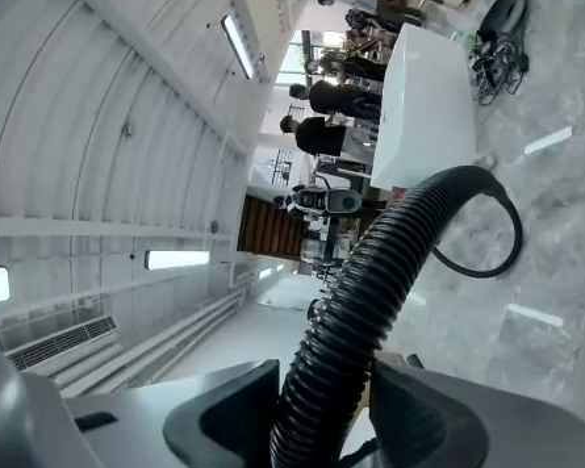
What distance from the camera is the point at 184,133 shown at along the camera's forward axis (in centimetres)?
244.7

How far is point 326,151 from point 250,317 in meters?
3.513

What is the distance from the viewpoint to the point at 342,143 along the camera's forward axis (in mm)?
2583

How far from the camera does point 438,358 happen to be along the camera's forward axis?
3.086ft

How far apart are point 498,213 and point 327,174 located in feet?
11.782

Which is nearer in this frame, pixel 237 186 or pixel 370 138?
pixel 370 138

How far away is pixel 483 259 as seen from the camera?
0.806m

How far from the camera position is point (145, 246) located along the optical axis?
210.2 centimetres

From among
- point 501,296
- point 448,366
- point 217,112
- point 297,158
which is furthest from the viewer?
point 297,158

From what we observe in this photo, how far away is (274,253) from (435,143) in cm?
446.8

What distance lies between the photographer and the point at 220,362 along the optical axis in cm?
238.5

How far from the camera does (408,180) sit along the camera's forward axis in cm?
141.8

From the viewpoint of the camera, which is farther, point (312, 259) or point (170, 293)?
point (312, 259)

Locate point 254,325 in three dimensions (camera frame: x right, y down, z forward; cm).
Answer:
(-79.9, 178.9, 370.9)

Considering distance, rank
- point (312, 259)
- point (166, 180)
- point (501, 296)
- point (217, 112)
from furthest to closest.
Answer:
point (312, 259) > point (217, 112) > point (166, 180) > point (501, 296)

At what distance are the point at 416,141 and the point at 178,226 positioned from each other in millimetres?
2864

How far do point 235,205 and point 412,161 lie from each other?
333.4cm

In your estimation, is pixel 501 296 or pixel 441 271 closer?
pixel 501 296

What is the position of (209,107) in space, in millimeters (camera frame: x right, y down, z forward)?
(-1159, -1743, 2526)

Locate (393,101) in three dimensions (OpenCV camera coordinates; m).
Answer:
(0.765, -1.099, 1.363)

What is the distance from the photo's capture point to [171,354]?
2163 millimetres

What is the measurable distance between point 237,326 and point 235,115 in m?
3.945

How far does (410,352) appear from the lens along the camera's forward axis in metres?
1.298
